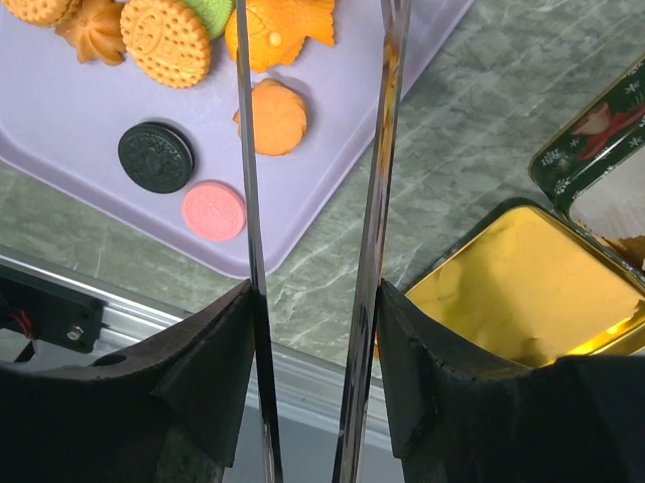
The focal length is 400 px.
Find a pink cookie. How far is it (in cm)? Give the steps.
Location: (214, 210)
Edges: (191, 188), (236, 233)
Span in the image = √((236 - 191)² + (233 - 188)²) = 64 px
Physical span ≈ 4.3 cm
Distance from the camera = focal length × physical span / span in the image = 400 × 4.3 / 64 = 26.9 cm
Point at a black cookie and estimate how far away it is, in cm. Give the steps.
Location: (155, 156)
Edges: (123, 135), (189, 179)
Span in the image = √((189 - 123)² + (179 - 135)²) = 79 px
Physical span ≈ 4.6 cm
Distance from the camera = focal length × physical span / span in the image = 400 × 4.6 / 79 = 23.3 cm
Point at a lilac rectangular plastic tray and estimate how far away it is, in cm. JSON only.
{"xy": [66, 110], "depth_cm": 24.7}
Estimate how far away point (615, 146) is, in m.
0.190
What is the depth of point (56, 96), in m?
0.242
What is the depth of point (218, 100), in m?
0.235
